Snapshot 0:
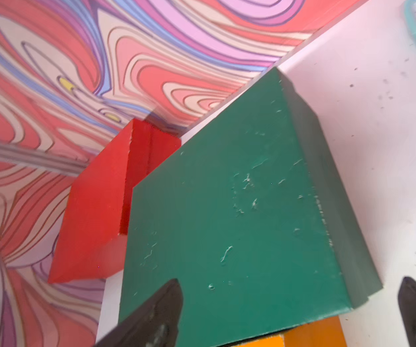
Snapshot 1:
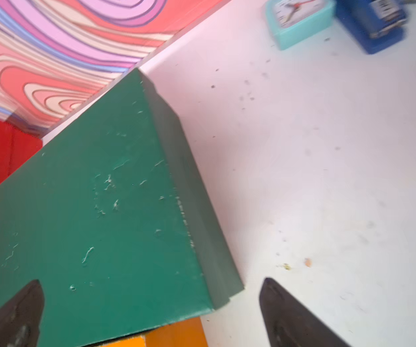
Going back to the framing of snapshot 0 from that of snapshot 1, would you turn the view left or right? left
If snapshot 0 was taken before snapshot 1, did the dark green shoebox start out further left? no
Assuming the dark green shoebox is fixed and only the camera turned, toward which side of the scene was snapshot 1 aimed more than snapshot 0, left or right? right
